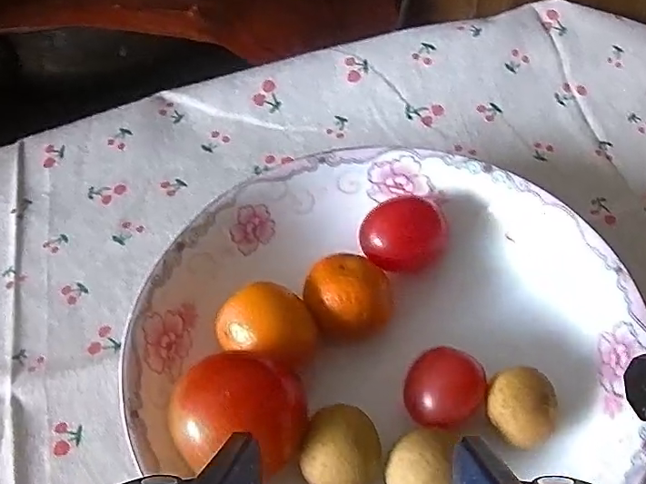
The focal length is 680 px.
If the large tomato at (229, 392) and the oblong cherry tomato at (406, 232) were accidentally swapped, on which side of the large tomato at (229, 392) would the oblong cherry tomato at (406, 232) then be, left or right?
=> left
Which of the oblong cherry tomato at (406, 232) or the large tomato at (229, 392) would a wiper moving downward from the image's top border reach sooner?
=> the oblong cherry tomato
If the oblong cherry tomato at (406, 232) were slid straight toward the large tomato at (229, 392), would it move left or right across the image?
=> left
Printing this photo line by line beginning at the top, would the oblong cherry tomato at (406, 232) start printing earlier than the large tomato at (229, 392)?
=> yes
